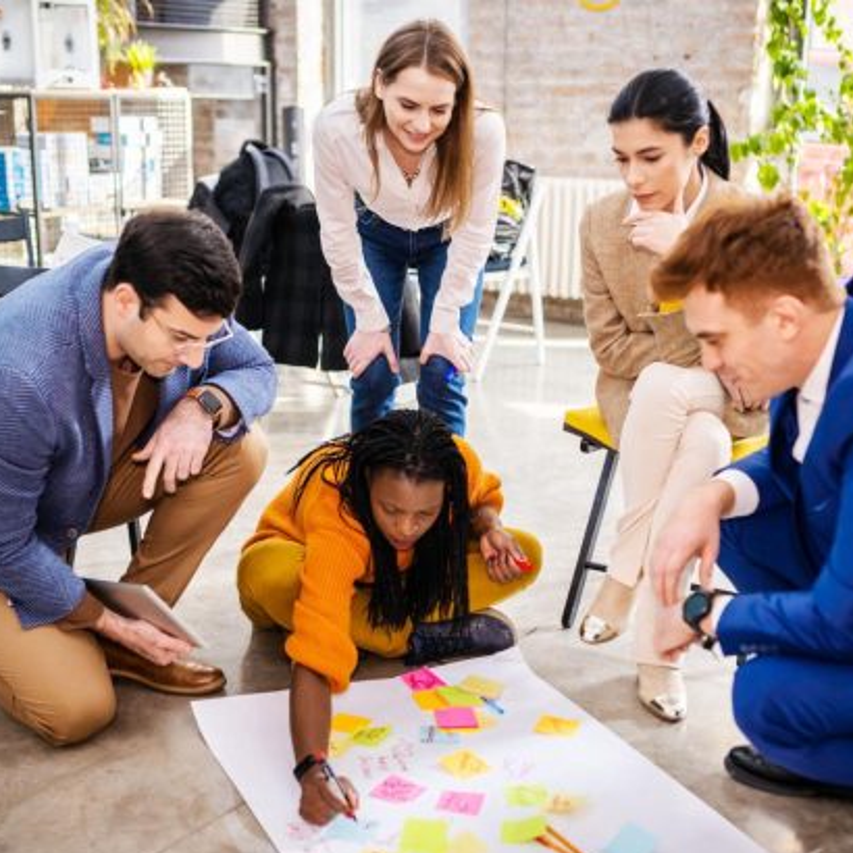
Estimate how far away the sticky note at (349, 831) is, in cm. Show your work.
Edge pixels: (326, 826), (374, 832)
Real span ≈ 7.2 cm
Span in pixels = sqrt((374 - 326)^2 + (832 - 826)^2) = 48 px
Focal length ≈ 1330 px
Depth = focal length * real span / span in pixels = 1330 * 7.2 / 48 = 199.5 cm
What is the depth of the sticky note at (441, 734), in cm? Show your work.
Edge pixels: (419, 736), (458, 735)
Real span ≈ 6.6 cm
Span in pixels = sqrt((458 - 419)^2 + (736 - 735)^2) = 39 px
Depth = focal length * real span / span in pixels = 1330 * 6.6 / 39 = 225.1 cm
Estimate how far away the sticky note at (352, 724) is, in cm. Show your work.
Edge pixels: (332, 720), (370, 725)
Real span ≈ 6.5 cm
Span in pixels = sqrt((370 - 332)^2 + (725 - 720)^2) = 38 px
Depth = focal length * real span / span in pixels = 1330 * 6.5 / 38 = 227.5 cm
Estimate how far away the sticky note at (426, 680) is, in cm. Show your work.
Edge pixels: (402, 674), (445, 685)
Real span ≈ 8.3 cm
Span in pixels = sqrt((445 - 402)^2 + (685 - 674)^2) = 44 px
Depth = focal length * real span / span in pixels = 1330 * 8.3 / 44 = 250.9 cm
